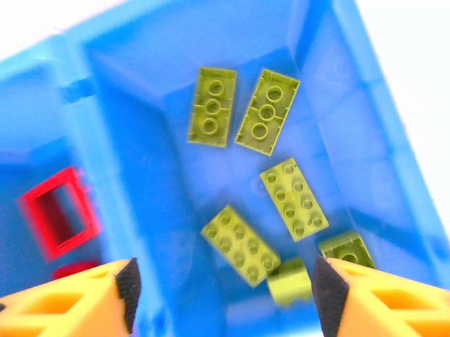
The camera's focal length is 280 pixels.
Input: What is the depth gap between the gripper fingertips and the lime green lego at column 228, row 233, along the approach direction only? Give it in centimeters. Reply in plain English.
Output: Estimated 11.4 centimeters.
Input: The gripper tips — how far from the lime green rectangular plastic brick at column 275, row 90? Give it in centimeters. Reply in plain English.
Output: Looks like 17.3 centimeters.
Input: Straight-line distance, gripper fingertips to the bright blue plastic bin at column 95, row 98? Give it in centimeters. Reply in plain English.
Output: Approximately 11.9 centimeters.
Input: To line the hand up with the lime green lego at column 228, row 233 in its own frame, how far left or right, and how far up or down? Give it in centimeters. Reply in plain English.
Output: The alignment correction needed for the lime green lego at column 228, row 233 in gripper coordinates is 0.4 centimeters right and 7.6 centimeters down.
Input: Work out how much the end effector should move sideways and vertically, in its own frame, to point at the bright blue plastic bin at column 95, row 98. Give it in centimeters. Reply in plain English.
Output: Move the gripper 7.2 centimeters left and 4.0 centimeters up.
